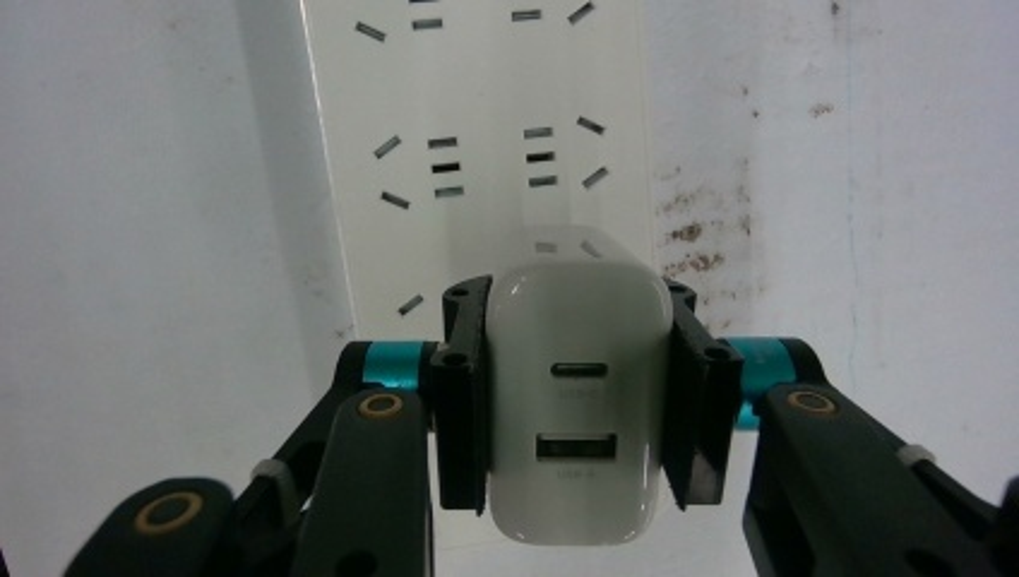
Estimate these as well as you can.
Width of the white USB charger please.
Approximately 2.8 cm
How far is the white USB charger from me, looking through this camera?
Approximately 8.5 cm
